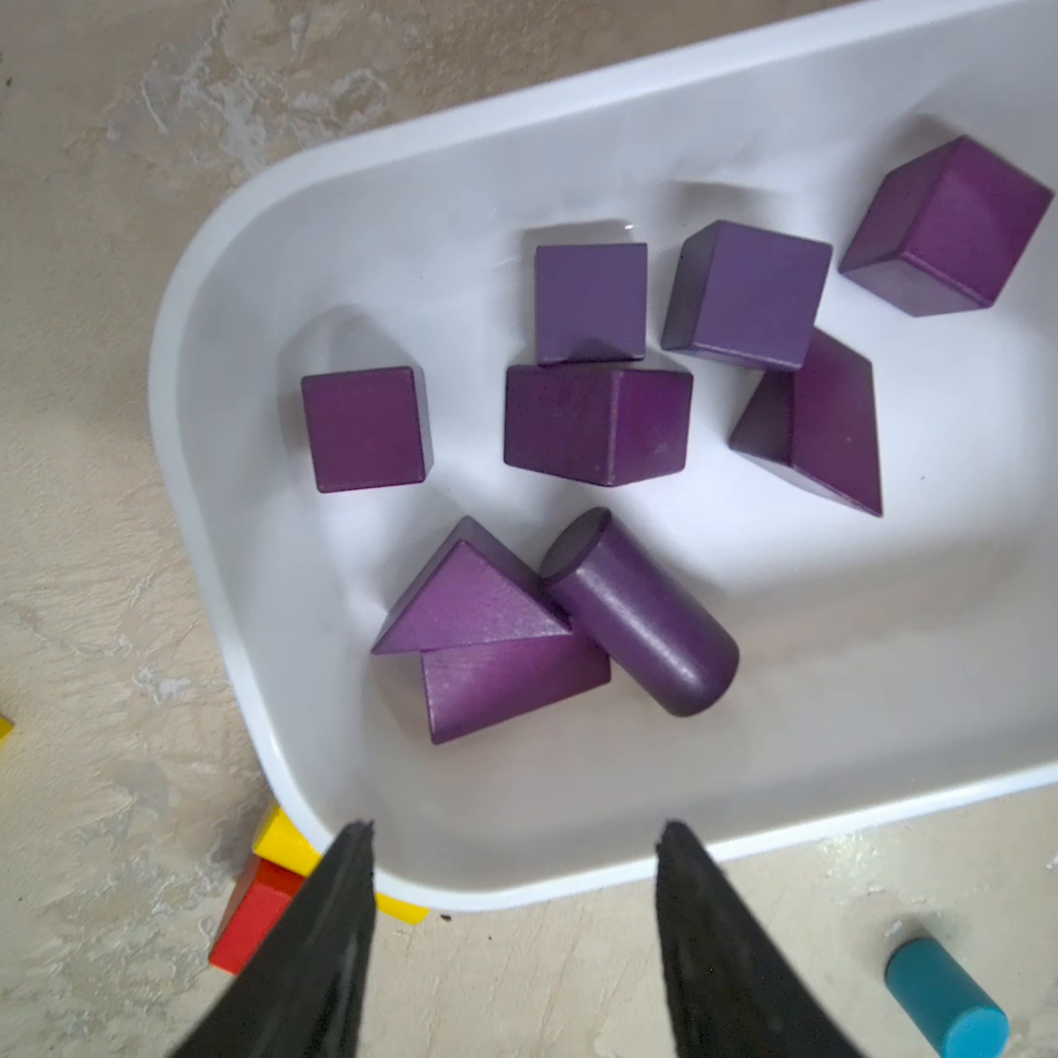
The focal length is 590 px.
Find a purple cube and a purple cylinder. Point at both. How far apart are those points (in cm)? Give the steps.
Purple cube: pixel (955, 214), depth ≈ 14.7 cm
Purple cylinder: pixel (631, 607), depth ≈ 16.5 cm
Offset across the image ≈ 12.2 cm
Depth offset = 16.5 - 14.7 = 1.8 cm
Straight-line distance = sqrt(offset across the image^2 + depth offset^2) = sqrt(12.2^2 + 1.8^2) = 12.3 cm
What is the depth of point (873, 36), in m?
0.110
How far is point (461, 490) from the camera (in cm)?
19.3
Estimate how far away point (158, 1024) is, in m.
0.212
